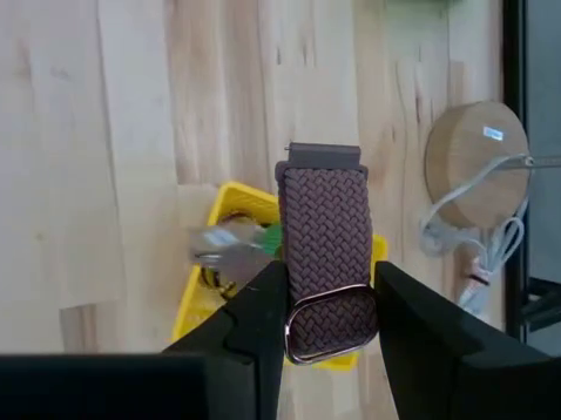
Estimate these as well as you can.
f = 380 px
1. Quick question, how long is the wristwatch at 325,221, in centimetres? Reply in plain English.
around 5.4 centimetres
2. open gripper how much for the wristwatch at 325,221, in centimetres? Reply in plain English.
Approximately 2.3 centimetres.
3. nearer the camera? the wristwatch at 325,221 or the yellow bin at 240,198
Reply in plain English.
The wristwatch is nearer the lens.
